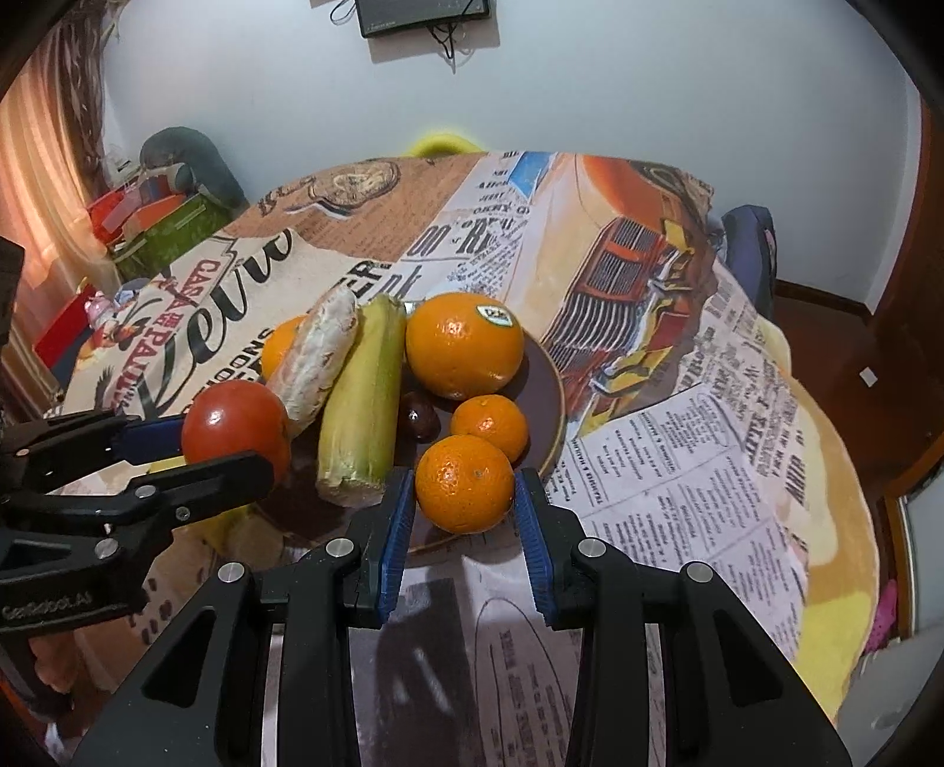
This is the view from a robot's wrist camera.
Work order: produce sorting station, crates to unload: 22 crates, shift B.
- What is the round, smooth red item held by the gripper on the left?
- A tomato
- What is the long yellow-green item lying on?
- A dark round plate
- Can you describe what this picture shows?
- Two black grippers hold round produce over a dark plate of fruit and other food, on a table covered with a newspaper-print cloth in a room with pale walls.
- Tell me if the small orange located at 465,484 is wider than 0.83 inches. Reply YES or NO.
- YES
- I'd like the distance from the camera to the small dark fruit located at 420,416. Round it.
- 8 inches
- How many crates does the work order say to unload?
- 22 crates
